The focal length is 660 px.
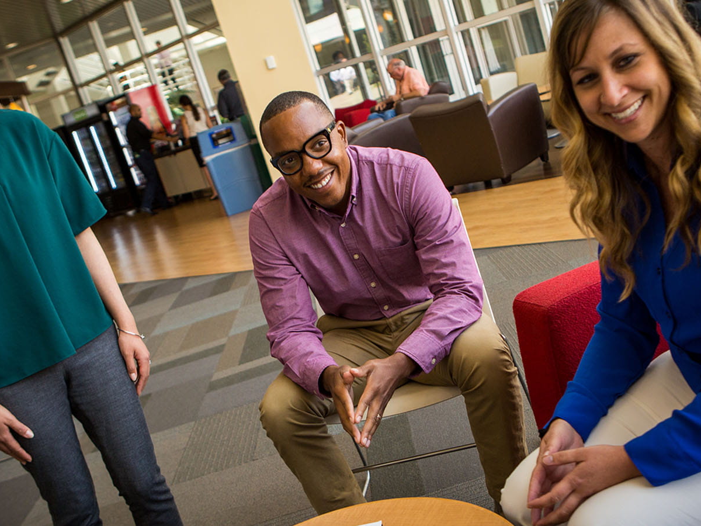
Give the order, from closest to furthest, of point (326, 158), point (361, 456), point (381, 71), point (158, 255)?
point (326, 158), point (361, 456), point (158, 255), point (381, 71)

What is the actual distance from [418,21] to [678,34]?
8406mm

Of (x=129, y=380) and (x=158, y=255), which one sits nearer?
(x=129, y=380)

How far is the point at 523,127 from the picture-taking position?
237 inches

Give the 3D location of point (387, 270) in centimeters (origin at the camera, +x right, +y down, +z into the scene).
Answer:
(11, 2, 194)

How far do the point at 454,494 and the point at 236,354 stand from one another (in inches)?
84.0

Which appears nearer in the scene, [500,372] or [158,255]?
[500,372]

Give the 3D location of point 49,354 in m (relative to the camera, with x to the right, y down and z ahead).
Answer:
(-0.70, 0.21, 1.52)

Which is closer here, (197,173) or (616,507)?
(616,507)

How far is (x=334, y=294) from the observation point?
1985 millimetres

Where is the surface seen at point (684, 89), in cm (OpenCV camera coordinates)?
(55, -28, 110)

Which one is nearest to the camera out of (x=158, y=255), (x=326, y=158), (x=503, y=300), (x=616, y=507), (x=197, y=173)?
(x=616, y=507)

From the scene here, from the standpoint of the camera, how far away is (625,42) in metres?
1.11

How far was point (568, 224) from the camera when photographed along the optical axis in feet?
14.3

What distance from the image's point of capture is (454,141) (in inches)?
232

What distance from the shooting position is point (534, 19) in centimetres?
814

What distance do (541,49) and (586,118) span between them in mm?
7701

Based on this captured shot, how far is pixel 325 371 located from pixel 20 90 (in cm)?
1544

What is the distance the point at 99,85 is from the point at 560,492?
1521cm

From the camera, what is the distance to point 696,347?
121 centimetres

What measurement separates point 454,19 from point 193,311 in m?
5.55

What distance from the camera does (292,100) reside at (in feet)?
5.95

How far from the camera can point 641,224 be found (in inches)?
48.7
